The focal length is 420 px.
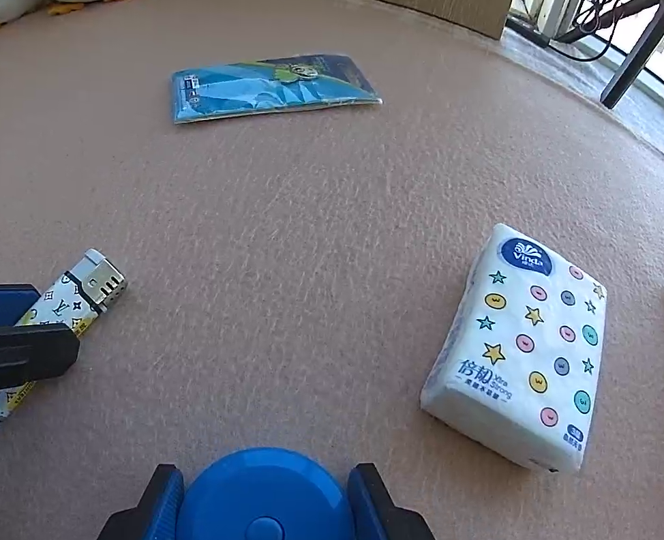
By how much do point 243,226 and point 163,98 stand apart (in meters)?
0.116

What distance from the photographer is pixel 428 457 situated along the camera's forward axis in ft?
0.407

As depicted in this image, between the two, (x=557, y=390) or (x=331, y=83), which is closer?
(x=557, y=390)

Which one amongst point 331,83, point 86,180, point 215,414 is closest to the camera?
point 215,414

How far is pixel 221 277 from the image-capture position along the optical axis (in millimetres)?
153

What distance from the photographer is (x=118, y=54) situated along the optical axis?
0.845ft

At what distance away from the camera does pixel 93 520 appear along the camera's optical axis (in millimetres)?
97

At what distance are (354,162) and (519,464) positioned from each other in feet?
0.480

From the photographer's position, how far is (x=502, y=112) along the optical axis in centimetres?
25.2

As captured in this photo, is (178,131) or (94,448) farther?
(178,131)

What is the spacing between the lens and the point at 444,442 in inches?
5.02

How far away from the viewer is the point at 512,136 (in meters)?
0.236

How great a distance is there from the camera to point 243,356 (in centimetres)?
13.6

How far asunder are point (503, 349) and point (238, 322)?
3.46 inches

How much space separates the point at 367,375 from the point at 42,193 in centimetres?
17.5

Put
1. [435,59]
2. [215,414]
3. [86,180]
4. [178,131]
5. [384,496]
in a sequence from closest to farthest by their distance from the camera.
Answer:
[384,496] → [215,414] → [86,180] → [178,131] → [435,59]

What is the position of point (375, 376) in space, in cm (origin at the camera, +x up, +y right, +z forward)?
(-3.5, 1.5, 13.8)

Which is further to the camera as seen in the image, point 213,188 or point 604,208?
point 604,208

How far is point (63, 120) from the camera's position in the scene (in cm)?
20.8

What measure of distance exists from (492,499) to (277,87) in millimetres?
220

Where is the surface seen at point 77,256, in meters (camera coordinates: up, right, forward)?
(0.010, -0.104, 0.152)

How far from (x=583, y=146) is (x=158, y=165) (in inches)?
10.64

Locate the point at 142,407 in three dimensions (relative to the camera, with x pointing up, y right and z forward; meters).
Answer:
(-0.043, -0.061, 0.121)
